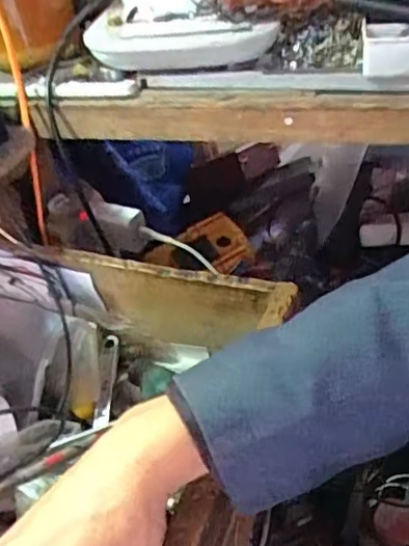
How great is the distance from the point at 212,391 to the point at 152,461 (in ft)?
0.155

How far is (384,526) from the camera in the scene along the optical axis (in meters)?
0.776

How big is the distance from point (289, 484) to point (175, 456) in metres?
0.074

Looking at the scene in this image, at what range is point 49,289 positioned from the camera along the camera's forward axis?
1.738ft

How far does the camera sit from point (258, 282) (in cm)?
47.9

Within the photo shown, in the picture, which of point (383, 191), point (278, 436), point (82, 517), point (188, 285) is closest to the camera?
point (82, 517)

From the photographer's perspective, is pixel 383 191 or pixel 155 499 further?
pixel 383 191

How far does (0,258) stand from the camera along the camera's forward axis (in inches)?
21.73

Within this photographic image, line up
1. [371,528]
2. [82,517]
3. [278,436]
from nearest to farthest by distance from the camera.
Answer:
[82,517], [278,436], [371,528]

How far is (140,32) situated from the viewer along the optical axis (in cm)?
54.2

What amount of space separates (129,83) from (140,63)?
0.072 feet

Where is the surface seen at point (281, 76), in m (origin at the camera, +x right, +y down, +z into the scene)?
(0.064, -0.157, 0.521)

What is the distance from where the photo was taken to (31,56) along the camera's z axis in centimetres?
60.7

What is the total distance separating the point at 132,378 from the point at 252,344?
0.207 metres

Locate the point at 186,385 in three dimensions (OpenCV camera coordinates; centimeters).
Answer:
(-1.0, 5.9, 31.9)

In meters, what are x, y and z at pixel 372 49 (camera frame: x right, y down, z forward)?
(0.126, -0.164, 0.477)

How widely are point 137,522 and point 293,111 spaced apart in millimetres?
347

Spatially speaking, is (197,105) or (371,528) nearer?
(197,105)

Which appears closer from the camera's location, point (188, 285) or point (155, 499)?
point (155, 499)

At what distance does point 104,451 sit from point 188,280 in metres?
0.216

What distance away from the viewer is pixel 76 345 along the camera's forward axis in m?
0.512

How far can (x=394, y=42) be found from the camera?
0.473 metres

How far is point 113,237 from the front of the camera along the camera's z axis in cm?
64.4
